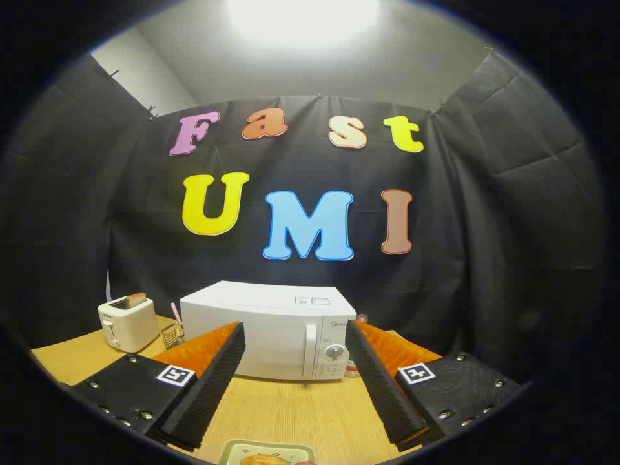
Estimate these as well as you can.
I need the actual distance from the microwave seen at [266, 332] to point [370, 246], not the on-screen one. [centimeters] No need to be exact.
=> They're about 56 cm apart.
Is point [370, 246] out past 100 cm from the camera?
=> nope
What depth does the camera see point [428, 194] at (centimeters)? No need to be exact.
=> 81 cm.
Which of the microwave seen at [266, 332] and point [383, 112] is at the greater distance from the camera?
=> Point [383, 112] is more distant.
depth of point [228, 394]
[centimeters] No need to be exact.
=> That's 30 cm.
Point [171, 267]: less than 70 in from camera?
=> yep
